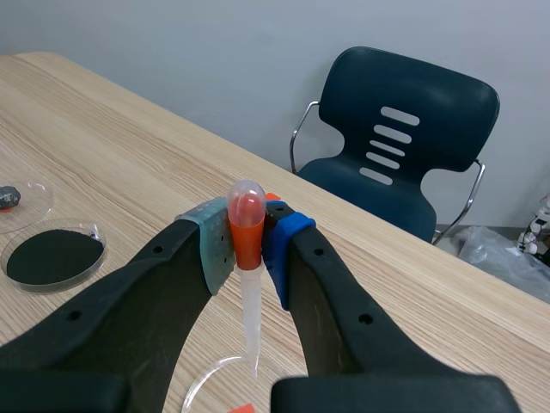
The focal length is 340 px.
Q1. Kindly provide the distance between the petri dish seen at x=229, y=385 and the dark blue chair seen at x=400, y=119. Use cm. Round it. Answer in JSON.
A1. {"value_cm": 84}

